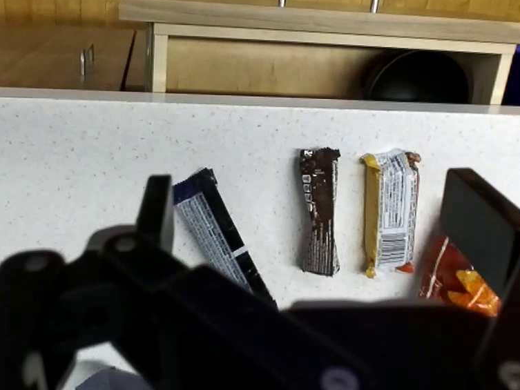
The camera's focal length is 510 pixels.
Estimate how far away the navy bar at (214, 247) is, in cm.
46.3
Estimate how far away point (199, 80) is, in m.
0.574
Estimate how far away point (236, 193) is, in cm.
45.6
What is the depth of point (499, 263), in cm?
13.0
